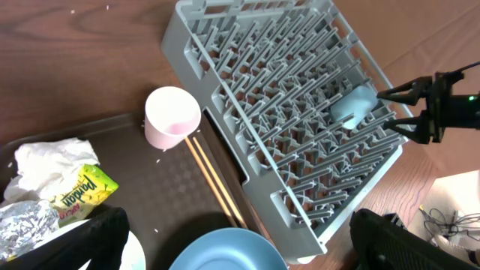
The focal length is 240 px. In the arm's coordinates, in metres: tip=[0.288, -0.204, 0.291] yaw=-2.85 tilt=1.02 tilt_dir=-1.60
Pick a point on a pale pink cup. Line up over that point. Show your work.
Pale pink cup: at (172, 108)
Spot straight below the gripper: (140, 248)
Error right in the picture ≈ 0.003 m
Error up in the picture ≈ 0.190 m
Picture right, in the arm's axes = (cos(yaw), sin(yaw)) = (cos(-2.85), sin(-2.85)) = (-0.958, -0.287)
Picture up, in the arm's axes = (-sin(yaw), cos(yaw)) = (0.287, -0.958)
Move = error right × picture right + error up × picture up = 0.003 × (-0.958, -0.287) + 0.190 × (0.287, -0.958) = (0.052, -0.183) m
Target = tip + move = (0.288, -0.204) + (0.052, -0.183) = (0.340, -0.387) m
Length of the move = √(0.052² + (-0.183)²) = 0.190 m
Lined up before the move (within 0.02 m)? 0.190 ≥ 0.02, so no
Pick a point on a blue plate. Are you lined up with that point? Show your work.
Blue plate: at (230, 248)
Spot straight below the gripper: (140, 248)
Error right in the picture ≈ 0.126 m
Error up in the picture ≈ 0.003 m
Picture right, in the arm's axes = (cos(yaw), sin(yaw)) = (cos(-2.85), sin(-2.85)) = (-0.958, -0.287)
Picture up, in the arm's axes = (-sin(yaw), cos(yaw)) = (0.287, -0.958)
Move = error right × picture right + error up × picture up = 0.126 × (-0.958, -0.287) + 0.003 × (0.287, -0.958) = (-0.120, -0.039) m
Target = tip + move = (0.288, -0.204) + (-0.120, -0.039) = (0.168, -0.243) m
Length of the move = √((-0.120)² + (-0.039)²) = 0.126 m
Lined up (within 0.02 m)? 0.126 ≥ 0.02, so no
